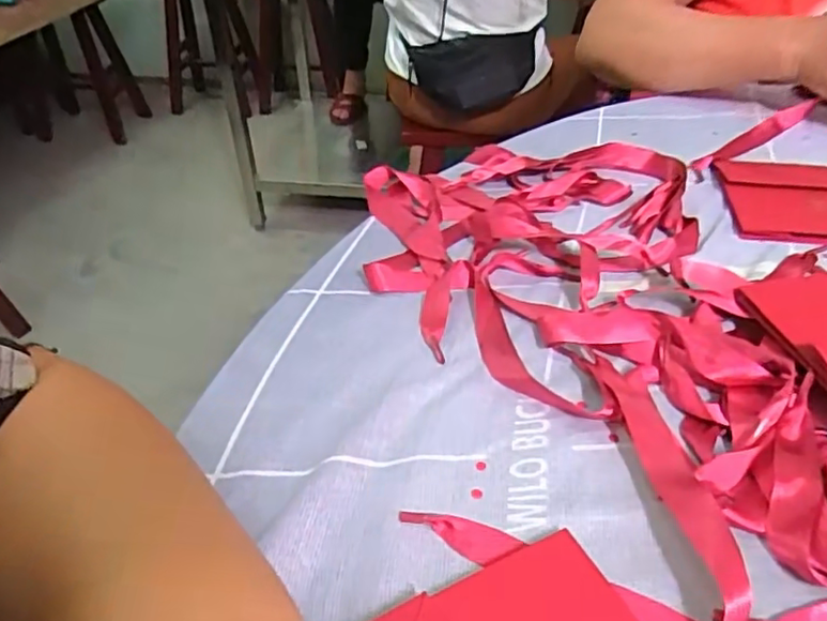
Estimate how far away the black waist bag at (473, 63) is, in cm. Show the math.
Edges: (405, 47), (541, 25)
Real span ≈ 28.2 cm
Span in pixels = sqrt((541 - 405)^2 + (47 - 25)^2) = 138 px
Focal length ≈ 660 px
Distance = focal length * real span / span in pixels = 660 * 28.2 / 138 = 134.9 cm
